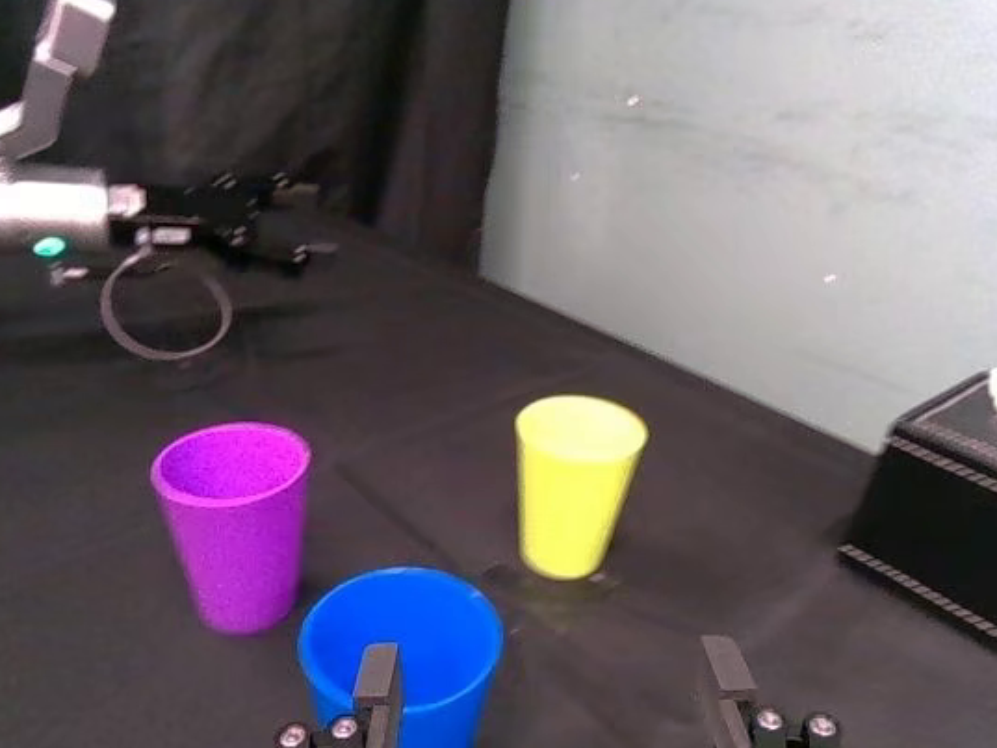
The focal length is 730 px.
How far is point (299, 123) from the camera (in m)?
0.930
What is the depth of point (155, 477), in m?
0.301
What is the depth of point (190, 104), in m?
0.856
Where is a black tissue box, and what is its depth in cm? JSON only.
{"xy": [988, 516], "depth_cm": 35.3}
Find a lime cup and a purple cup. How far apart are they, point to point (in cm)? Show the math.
Lime cup: pixel (576, 487), depth: about 35.1 cm
Purple cup: pixel (236, 524), depth: about 29.5 cm
Gap across the image: about 14.3 cm
Depth gap = 35.1 - 29.5 = 5.6 cm
Total distance = sqrt(gap across the image^2 + depth gap^2) = sqrt(14.3^2 + 5.6^2) = 15.4 cm
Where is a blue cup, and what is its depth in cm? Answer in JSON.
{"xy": [422, 661], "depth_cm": 27.9}
